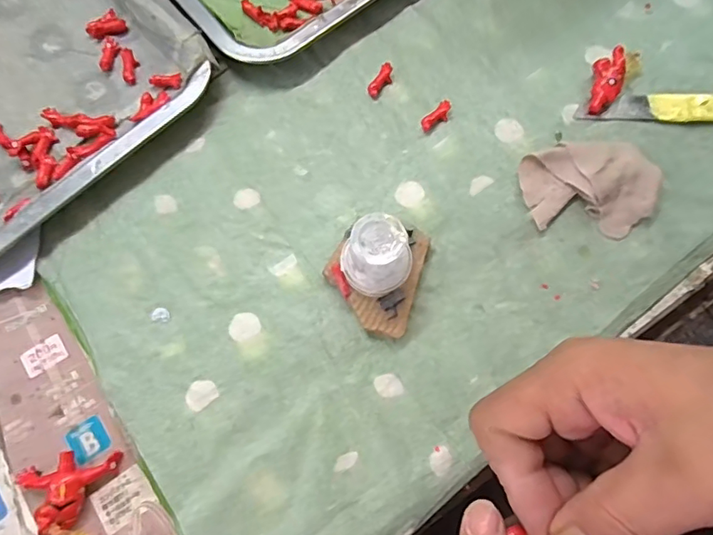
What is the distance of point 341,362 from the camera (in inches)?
10.83

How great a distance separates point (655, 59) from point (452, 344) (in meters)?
0.23

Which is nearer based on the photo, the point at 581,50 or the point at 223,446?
the point at 223,446

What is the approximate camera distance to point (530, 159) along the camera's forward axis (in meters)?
0.30

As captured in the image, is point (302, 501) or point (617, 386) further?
point (302, 501)

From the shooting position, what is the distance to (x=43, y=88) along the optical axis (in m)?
0.33

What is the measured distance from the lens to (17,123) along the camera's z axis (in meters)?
0.32

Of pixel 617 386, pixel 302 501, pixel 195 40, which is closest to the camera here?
pixel 617 386

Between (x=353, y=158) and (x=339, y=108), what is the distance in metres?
0.04

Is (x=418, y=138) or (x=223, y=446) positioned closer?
(x=223, y=446)

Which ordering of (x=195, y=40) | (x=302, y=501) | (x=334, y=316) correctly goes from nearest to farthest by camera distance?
(x=302, y=501), (x=334, y=316), (x=195, y=40)

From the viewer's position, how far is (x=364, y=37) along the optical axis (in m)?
0.34

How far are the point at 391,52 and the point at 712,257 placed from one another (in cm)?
23.4

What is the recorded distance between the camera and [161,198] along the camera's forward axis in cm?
30.6

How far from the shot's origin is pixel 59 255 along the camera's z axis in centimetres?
29.6

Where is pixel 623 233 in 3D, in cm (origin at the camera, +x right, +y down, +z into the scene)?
(15.7, -2.0, 29.3)

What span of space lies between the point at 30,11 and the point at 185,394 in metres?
0.29

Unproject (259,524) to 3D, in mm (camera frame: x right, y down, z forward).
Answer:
(-50, 131, 254)

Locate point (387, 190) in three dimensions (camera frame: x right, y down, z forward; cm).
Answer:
(1.9, -4.8, 30.7)

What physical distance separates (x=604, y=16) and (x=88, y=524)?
17.21 inches

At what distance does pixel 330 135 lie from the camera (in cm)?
31.6

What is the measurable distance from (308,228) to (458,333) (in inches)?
4.20

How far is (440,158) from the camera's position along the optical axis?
31.3 cm
